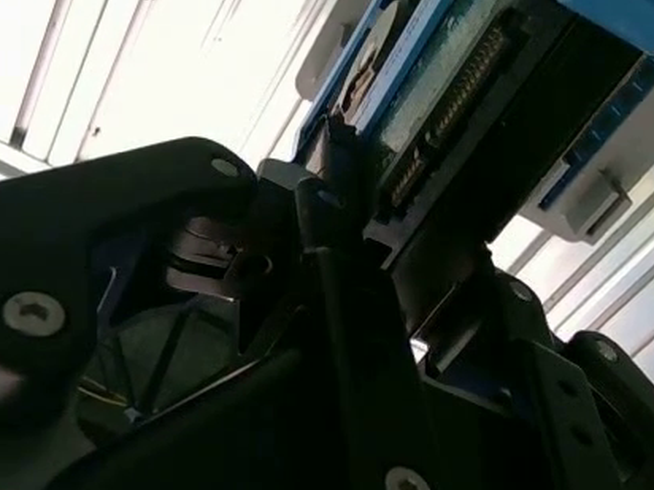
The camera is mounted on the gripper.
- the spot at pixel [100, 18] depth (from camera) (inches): 14
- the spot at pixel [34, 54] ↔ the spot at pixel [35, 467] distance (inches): 14
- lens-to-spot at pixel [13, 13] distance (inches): 14
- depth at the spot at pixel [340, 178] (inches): 5
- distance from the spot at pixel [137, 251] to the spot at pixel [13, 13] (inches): 13
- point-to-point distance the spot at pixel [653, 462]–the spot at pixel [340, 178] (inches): 3
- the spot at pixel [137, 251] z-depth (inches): 4
